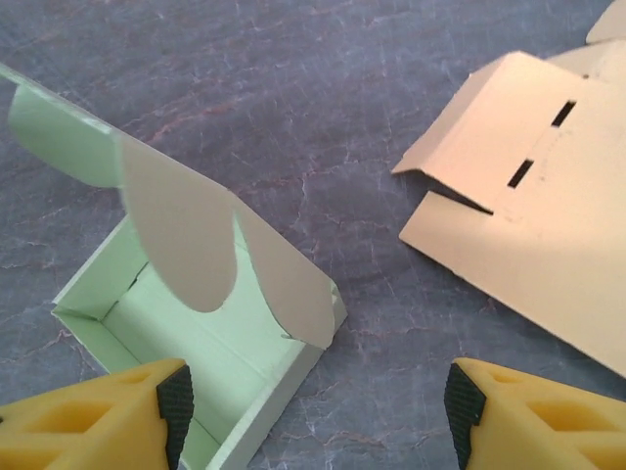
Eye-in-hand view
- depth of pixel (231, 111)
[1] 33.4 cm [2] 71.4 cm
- [1] 33.4 cm
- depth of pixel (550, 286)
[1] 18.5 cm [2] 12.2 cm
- [1] 18.5 cm
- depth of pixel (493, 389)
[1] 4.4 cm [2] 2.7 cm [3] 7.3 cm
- [3] 7.3 cm
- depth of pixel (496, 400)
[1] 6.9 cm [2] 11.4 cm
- [1] 6.9 cm
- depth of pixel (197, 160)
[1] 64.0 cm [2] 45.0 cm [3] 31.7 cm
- [3] 31.7 cm
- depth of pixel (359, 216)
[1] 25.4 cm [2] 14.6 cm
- [1] 25.4 cm
